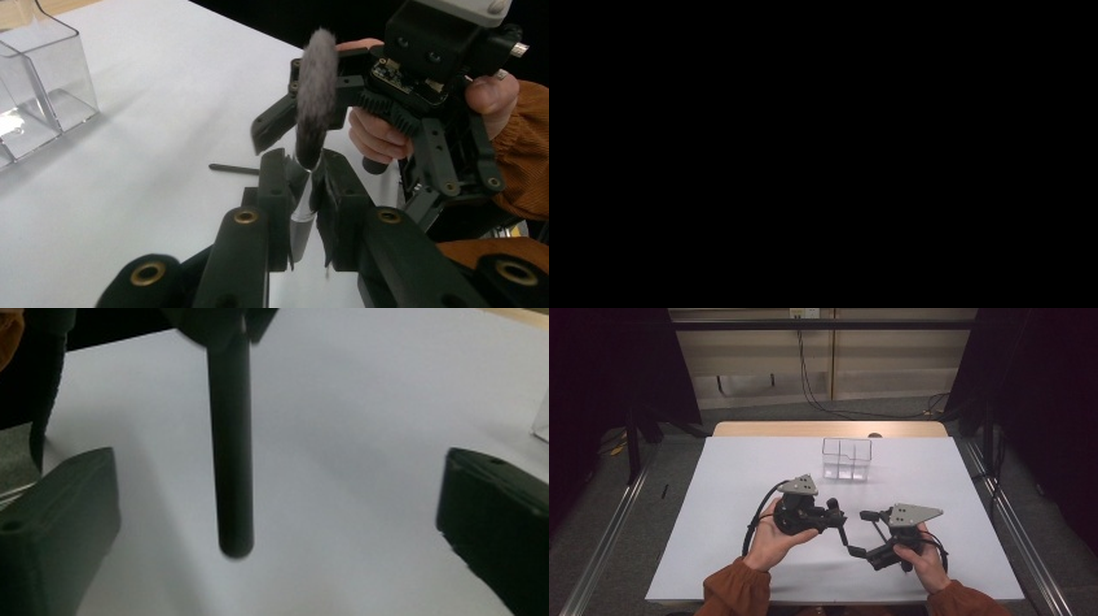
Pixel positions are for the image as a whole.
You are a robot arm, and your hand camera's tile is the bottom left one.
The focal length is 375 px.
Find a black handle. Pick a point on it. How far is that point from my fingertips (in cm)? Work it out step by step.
Where the fingertips would meet: pixel (275, 461), depth: about 11.2 cm
Black handle: pixel (231, 448), depth: about 10.8 cm
Ahead = object depth - fingertip depth = 10.8 - 11.2 = -0.4 cm
Right of the fingertips: about -1.3 cm
Down from the fingertips: about -0.4 cm
Straight-line distance = sqrt(ahead^2 + right^2 + down^2) = sqrt((-0.4)^2 + (-1.3)^2 + (-0.4)^2) = 1.4 cm
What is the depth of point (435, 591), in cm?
18.0
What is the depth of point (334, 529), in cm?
21.6
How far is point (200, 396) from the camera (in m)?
0.350
